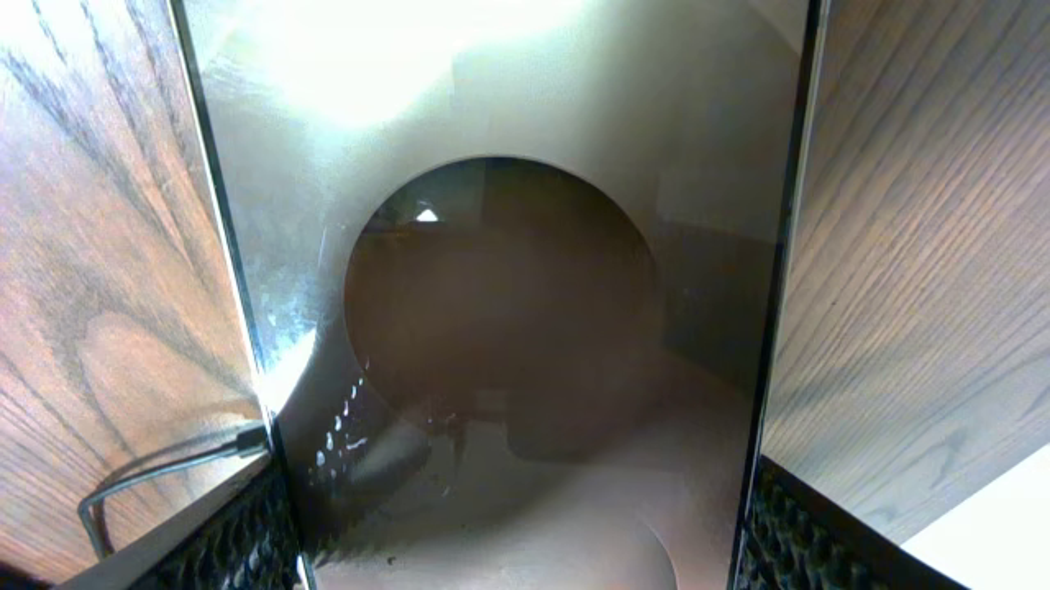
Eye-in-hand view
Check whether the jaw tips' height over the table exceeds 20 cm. no
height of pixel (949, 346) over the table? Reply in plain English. It's 0.0 cm up.
